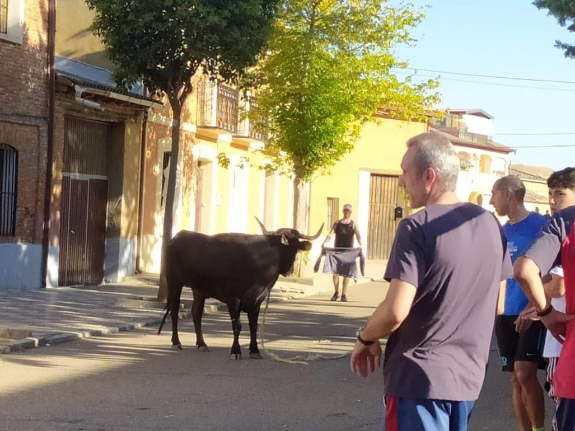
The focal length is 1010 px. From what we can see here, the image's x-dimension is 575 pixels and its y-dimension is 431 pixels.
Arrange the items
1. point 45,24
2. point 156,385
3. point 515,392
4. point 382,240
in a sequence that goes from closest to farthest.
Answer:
1. point 515,392
2. point 156,385
3. point 45,24
4. point 382,240

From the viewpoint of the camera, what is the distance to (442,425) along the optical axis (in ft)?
13.8

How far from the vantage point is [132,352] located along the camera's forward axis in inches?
487

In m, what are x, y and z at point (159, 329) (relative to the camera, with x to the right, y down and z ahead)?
(-1.72, 1.53, 13.55)

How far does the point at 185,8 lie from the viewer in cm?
1699

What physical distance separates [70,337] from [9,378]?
313cm

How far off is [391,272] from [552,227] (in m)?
1.07

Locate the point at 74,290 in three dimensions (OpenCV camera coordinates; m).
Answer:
(-4.34, 1.53, 20.58)

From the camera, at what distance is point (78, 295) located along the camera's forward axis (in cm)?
1943

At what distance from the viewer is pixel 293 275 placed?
87.8 ft

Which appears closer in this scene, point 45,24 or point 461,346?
point 461,346

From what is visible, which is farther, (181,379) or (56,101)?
(56,101)

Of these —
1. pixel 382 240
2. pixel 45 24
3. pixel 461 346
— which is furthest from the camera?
pixel 382 240

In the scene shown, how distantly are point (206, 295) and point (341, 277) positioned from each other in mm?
11346

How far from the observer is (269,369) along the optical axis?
11.3 meters

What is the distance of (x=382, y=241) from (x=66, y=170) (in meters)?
21.4

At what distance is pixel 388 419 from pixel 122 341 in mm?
9622

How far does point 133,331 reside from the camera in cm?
1469

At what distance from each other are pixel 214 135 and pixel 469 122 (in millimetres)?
43021

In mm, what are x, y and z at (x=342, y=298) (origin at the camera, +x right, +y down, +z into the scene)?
(1157, 1741, 21289)

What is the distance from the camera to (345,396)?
9.64 metres

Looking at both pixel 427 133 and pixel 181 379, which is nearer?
pixel 427 133

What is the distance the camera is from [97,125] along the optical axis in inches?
882
